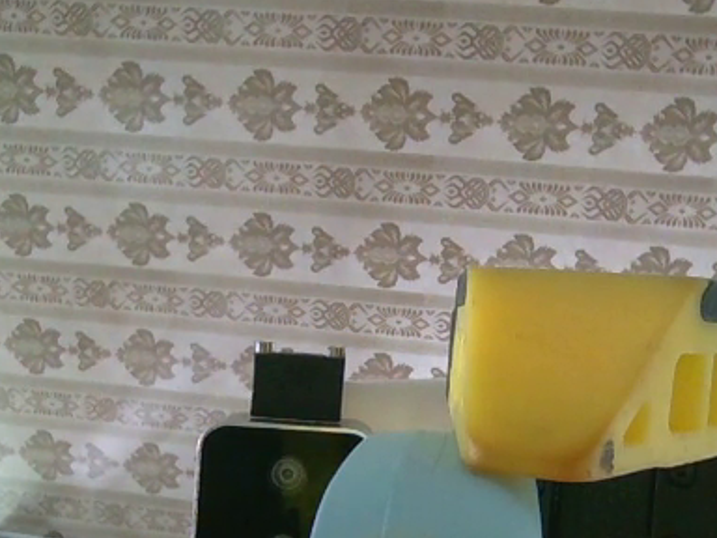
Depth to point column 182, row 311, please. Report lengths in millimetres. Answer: Roughly 821 millimetres from the viewpoint.
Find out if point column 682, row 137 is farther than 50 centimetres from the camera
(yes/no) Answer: yes
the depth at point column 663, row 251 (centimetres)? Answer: About 70.5 centimetres from the camera.
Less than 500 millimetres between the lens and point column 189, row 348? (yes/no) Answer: no
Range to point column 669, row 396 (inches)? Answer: About 3.5 inches.
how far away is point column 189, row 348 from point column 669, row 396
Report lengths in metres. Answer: About 0.779 metres.
